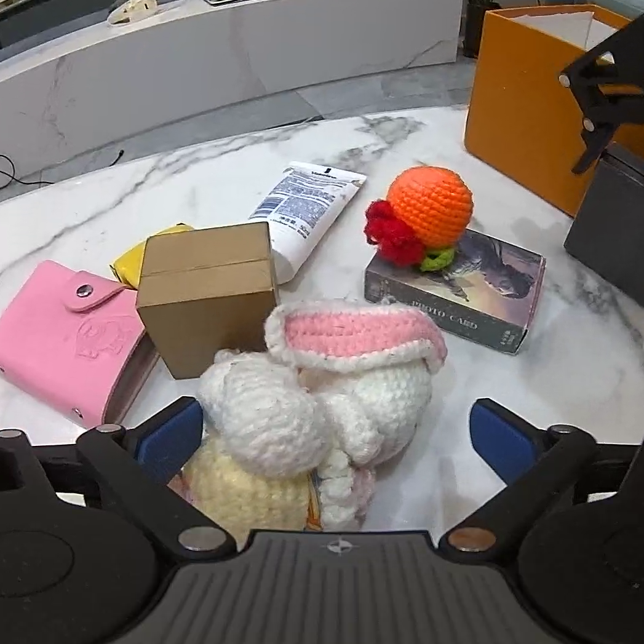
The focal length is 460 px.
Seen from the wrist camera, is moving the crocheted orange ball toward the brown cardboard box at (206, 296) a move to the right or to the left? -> left
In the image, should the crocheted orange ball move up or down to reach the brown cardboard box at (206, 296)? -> down
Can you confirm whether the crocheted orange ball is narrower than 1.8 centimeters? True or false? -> False.
